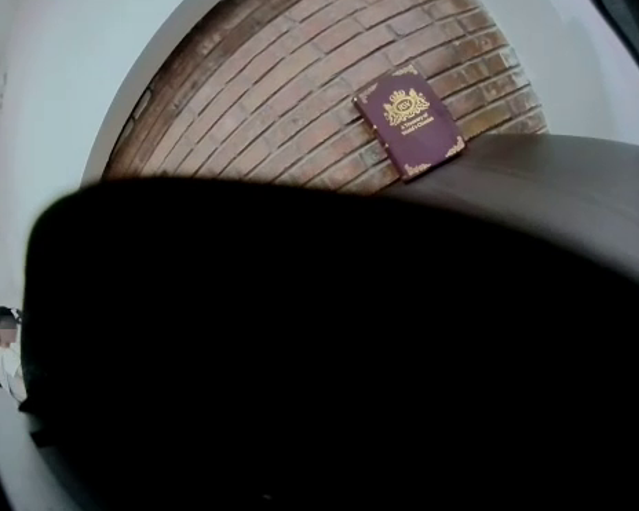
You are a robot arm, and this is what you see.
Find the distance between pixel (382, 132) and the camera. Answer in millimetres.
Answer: 426 millimetres
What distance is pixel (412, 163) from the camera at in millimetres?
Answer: 426 millimetres
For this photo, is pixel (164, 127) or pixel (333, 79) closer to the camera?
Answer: Pixel (333, 79)
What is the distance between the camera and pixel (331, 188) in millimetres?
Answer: 551 millimetres
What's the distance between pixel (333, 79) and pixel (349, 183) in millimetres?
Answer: 269 millimetres
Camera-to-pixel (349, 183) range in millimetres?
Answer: 542 millimetres
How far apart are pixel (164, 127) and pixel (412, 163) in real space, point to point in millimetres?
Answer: 725 millimetres
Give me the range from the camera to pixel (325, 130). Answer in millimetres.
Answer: 490 millimetres
